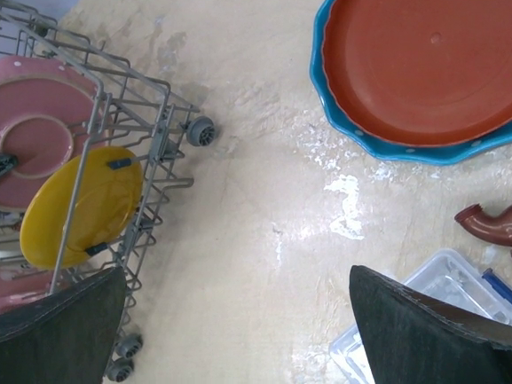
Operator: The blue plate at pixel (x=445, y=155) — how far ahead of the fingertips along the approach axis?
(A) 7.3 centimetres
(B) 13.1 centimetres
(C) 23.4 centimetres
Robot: (B)
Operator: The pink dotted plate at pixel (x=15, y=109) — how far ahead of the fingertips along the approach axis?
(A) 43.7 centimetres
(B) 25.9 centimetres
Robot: (B)
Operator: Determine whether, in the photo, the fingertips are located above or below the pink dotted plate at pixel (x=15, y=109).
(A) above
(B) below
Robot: (B)
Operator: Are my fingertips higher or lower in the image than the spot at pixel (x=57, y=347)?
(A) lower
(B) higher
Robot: (B)
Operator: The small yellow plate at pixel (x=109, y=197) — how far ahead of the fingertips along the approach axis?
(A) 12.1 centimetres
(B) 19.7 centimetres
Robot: (B)
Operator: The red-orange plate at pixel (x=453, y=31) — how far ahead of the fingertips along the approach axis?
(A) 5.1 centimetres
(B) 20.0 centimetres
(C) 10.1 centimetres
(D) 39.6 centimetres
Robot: (B)
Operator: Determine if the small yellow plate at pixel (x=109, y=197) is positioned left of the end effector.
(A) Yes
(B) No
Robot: (A)
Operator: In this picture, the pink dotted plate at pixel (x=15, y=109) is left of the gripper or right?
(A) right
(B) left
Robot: (B)
